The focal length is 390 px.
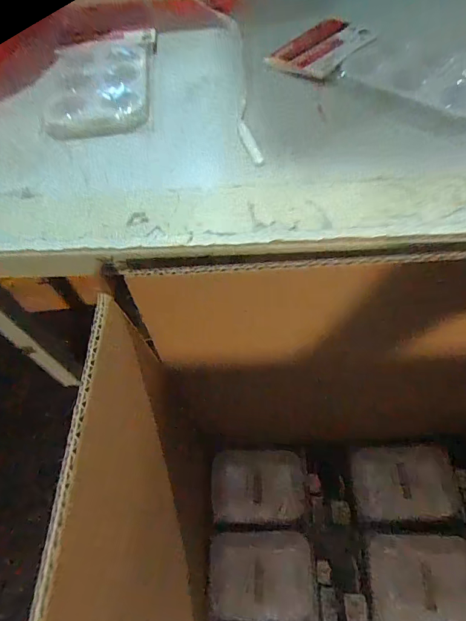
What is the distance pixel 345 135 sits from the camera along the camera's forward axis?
310mm

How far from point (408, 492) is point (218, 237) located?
462mm

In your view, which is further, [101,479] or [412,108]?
[101,479]

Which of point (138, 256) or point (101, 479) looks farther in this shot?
point (101, 479)

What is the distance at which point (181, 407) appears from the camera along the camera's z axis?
0.55 metres

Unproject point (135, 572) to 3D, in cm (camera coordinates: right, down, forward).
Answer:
(-14.4, 38.8, 57.2)

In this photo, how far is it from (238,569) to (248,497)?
0.08 metres

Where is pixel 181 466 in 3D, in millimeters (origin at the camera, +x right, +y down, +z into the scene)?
(-71, 215, 531)

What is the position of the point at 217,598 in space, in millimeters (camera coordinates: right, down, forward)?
(-18, 343, 459)

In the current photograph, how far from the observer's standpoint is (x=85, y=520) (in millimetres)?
580

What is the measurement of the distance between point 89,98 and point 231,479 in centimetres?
46.8

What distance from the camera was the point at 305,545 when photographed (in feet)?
1.59

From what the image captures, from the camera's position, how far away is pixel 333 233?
243mm

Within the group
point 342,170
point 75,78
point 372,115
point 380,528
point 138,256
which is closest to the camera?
point 138,256

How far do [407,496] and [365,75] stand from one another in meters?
0.49

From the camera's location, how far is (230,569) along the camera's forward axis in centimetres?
47.3

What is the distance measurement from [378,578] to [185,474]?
0.879 feet

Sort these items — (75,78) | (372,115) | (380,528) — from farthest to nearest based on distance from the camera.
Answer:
(380,528) > (75,78) > (372,115)

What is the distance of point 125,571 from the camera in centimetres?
56.9

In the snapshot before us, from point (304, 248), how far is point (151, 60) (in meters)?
0.27

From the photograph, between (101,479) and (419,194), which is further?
(101,479)

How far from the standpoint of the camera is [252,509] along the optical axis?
0.51 meters

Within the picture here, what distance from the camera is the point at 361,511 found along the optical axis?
50.7 cm
